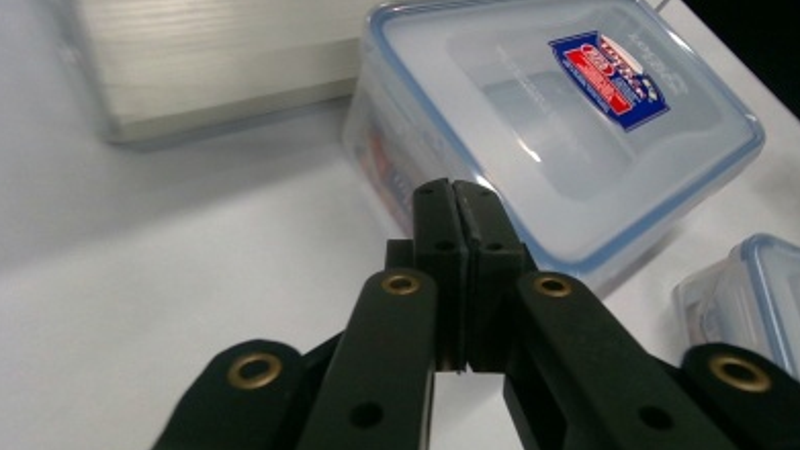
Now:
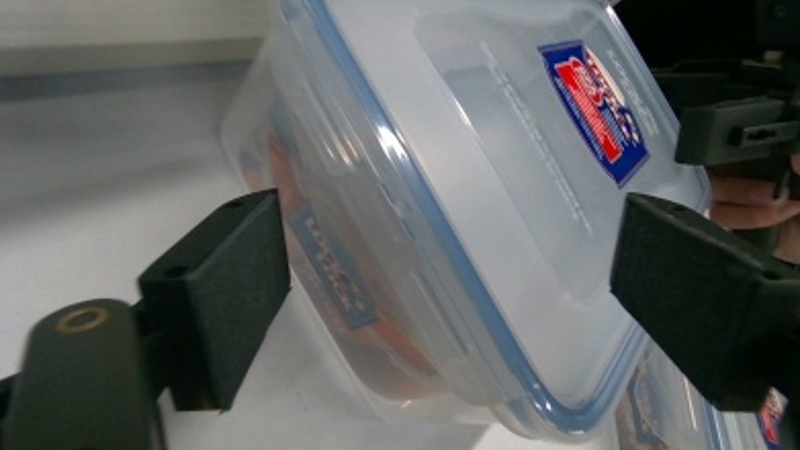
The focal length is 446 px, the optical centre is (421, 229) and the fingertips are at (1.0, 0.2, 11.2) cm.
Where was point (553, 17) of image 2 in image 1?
[569, 18]
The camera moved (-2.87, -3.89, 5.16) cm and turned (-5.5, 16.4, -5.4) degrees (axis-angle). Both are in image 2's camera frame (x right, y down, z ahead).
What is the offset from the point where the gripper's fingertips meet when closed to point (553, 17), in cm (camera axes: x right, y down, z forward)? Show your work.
Same point in image 1: (569, 18)
Lens distortion: small
Corrected for the turn = (569, 18) rotated by (5.5, -16.4, 5.4) degrees = (461, -14)
Disparity in x = 461 - 553 = -92 px
Pixels from centre = 461 - 421 = 40 px
Depth = (focal length * move right - pixels from centre * move ahead) / disparity = (446 * (-2.87) - 40 * 5.16) / (-92) = (-1280.02 - 206.4) / (-92) = -1486.42 / (-92) = 16.2 cm
Right of the camera = (x - centre x) * depth / focal length = (553 - 421) * 16.2 / 446 = 4.8 cm
Down from the camera = (y - centre y) * depth / focal length = (17 - 229) * 16.2 / 446 = -7.7 cm
From the fingertips = (right, down, depth) - fingertips = (4.8, -7.7, 16.2) - (1.0, 0.2, 11.2) = (3.8, -7.9, 5.0) cm
Between the fingers? no
